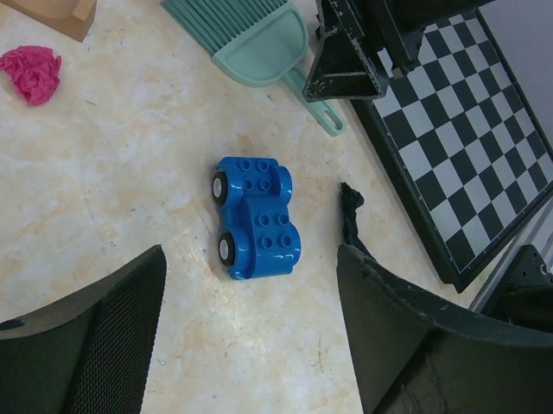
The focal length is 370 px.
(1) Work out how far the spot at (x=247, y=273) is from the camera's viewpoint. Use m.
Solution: Depth: 0.271 m.
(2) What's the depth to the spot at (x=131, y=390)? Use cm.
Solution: 10.5 cm.
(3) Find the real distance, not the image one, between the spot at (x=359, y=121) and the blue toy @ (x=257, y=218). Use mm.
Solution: My estimate is 196 mm.
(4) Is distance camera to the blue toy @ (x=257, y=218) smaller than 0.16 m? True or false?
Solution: false
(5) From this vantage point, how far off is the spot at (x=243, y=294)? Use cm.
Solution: It's 29.1 cm away.
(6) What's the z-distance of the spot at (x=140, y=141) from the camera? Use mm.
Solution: 276 mm.
